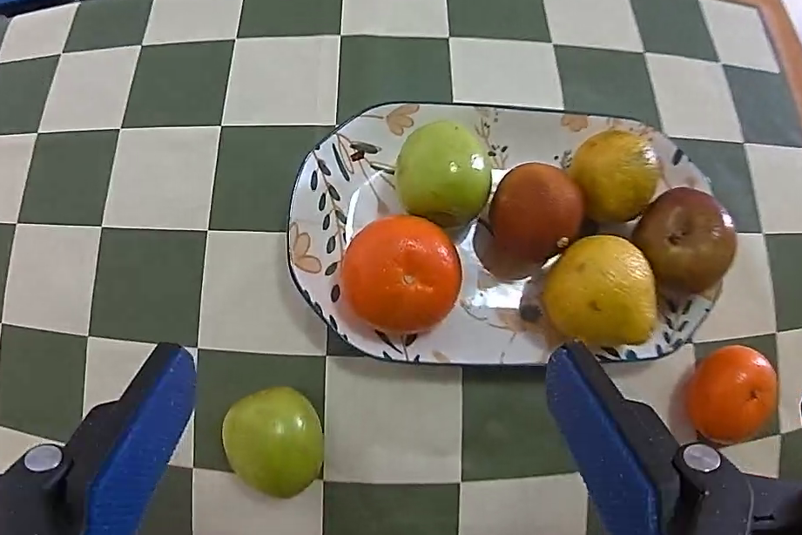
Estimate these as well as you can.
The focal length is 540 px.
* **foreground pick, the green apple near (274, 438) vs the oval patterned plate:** The green apple
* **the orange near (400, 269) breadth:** 61 mm
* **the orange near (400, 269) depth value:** 259 mm
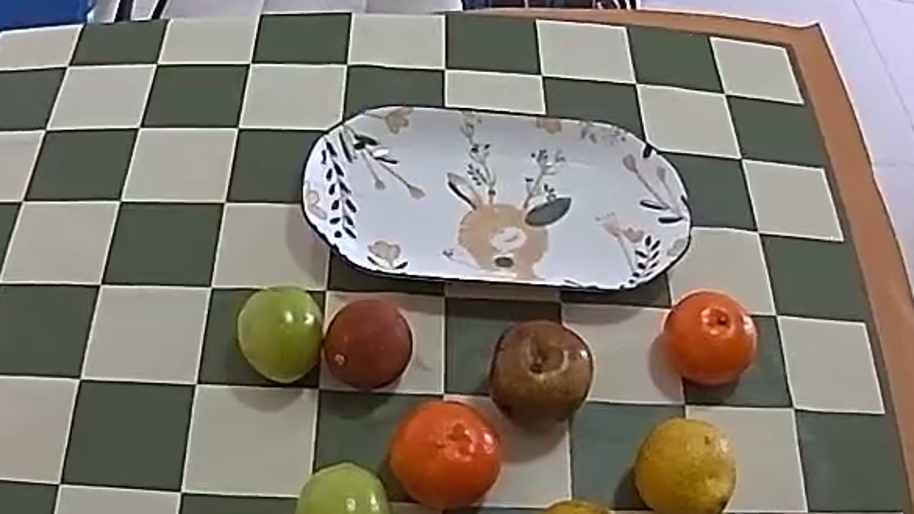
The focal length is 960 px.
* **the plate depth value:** 672 mm
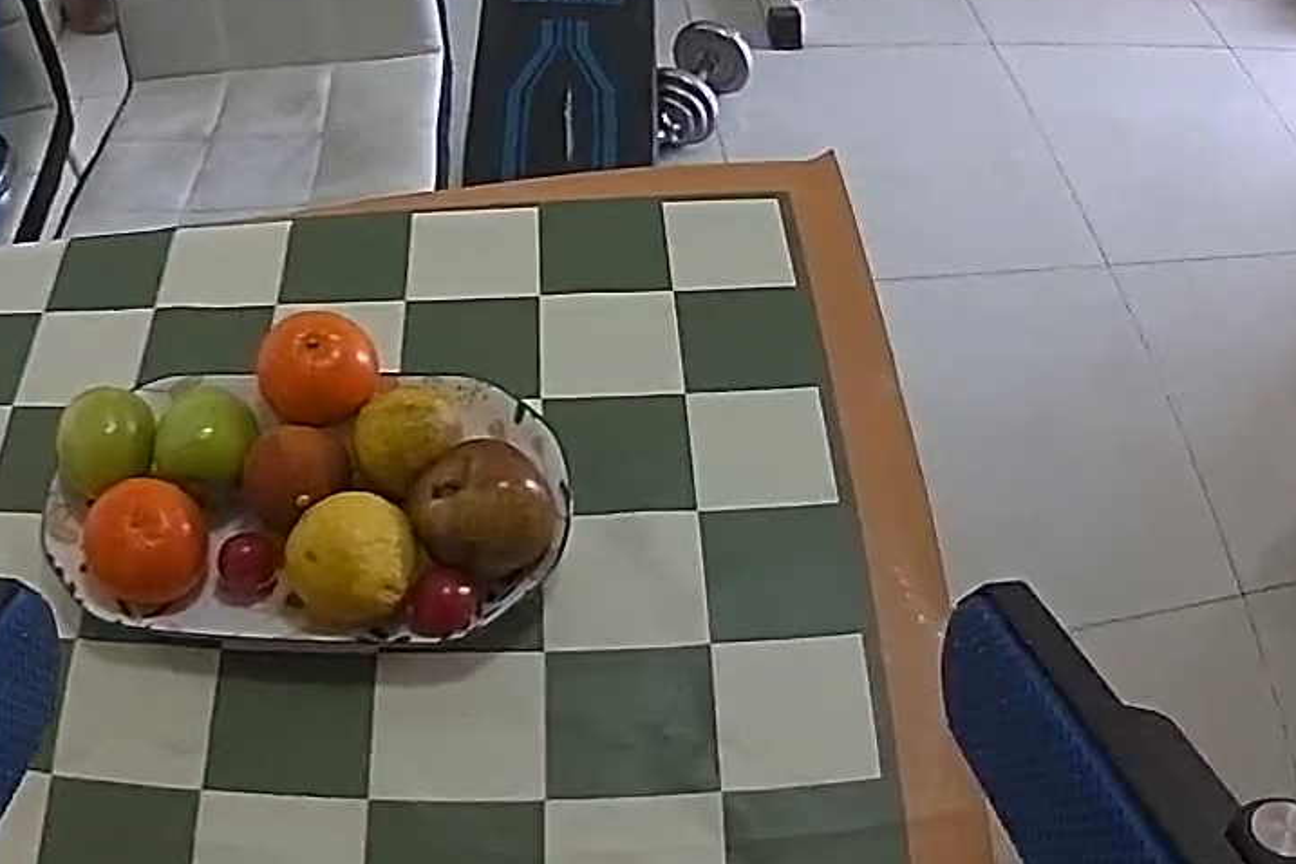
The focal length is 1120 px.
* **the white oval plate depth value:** 512 mm
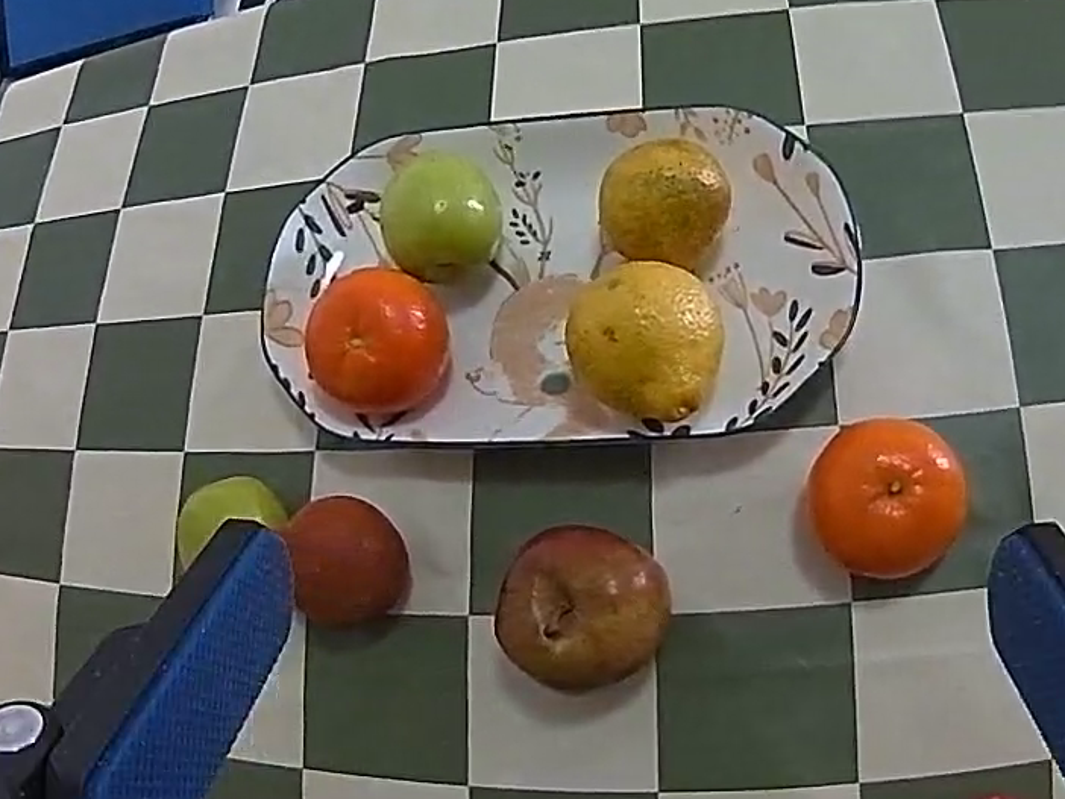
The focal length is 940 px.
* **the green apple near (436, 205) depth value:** 396 mm
